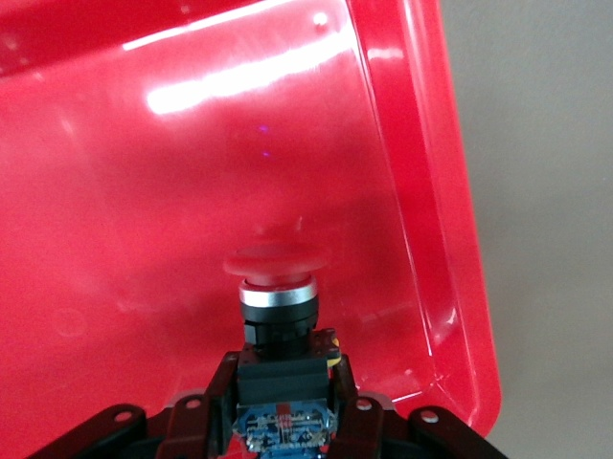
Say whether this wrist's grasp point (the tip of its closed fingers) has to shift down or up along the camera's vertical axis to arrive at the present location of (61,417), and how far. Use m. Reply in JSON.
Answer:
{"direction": "down", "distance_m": 0.037}

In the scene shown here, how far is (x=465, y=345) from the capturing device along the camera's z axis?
0.178 m

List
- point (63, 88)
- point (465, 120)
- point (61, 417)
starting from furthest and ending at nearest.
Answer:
point (61, 417) > point (465, 120) > point (63, 88)

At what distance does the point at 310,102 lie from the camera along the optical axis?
16.2 cm

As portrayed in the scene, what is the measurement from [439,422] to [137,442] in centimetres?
8.6

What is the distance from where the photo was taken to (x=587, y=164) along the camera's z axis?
0.605 ft

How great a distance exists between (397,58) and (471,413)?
175 millimetres

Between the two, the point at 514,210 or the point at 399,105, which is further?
the point at 514,210

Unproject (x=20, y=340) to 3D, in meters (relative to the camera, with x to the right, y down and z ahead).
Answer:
(-0.144, 0.053, 0.183)

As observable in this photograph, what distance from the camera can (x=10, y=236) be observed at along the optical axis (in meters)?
0.167

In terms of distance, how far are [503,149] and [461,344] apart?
97mm

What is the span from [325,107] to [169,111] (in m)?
0.067

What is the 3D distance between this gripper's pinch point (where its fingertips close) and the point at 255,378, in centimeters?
3.5

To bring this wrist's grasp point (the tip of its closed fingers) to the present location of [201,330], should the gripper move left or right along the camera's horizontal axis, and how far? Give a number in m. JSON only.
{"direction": "left", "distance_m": 0.045}

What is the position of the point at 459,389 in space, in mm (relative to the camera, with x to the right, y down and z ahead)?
(80, 84, 197)

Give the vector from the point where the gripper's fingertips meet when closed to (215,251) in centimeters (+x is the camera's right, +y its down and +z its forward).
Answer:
(-3.5, -5.3, 1.4)

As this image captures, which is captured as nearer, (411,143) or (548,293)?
(411,143)

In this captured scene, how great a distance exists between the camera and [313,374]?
133 mm

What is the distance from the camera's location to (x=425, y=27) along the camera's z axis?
0.133m

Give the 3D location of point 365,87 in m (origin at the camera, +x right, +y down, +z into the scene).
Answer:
(0.024, -0.064, 0.162)

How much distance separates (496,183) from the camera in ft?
0.600

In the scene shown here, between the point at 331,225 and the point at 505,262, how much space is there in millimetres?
97

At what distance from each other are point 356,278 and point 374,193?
0.146ft

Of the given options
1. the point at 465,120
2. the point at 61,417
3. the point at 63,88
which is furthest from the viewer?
the point at 61,417

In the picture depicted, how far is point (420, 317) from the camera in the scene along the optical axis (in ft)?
0.657

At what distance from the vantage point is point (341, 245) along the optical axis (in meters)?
0.184
